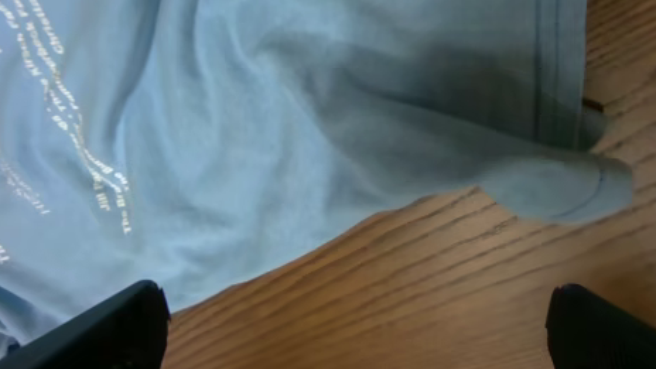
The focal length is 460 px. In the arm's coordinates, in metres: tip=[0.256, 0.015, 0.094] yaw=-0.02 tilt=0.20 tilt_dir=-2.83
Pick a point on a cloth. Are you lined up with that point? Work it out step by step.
Cloth: pixel (224, 64)
Going straight down, the gripper lands at: (401, 129)
Gap right in the image: about -0.078 m
Gap up in the image: about 0.012 m
Image right, in the arm's axes = (cos(yaw), sin(yaw)) = (cos(-0.02), sin(-0.02)) = (1.000, -0.020)
Image up, in the arm's axes = (-sin(yaw), cos(yaw)) = (0.020, 1.000)
Move = gap right * image right + gap up * image up = -0.078 * (1.000, -0.020) + 0.012 * (0.020, 1.000) = (-0.078, 0.014) m
Goal = tip + move = (0.256, 0.015) + (-0.078, 0.014) = (0.178, 0.029) m
Distance to move = sqrt((-0.078)^2 + 0.014^2) = 0.079 m
Lined up (within 0.02 m)? 0.079 >= 0.02, so no
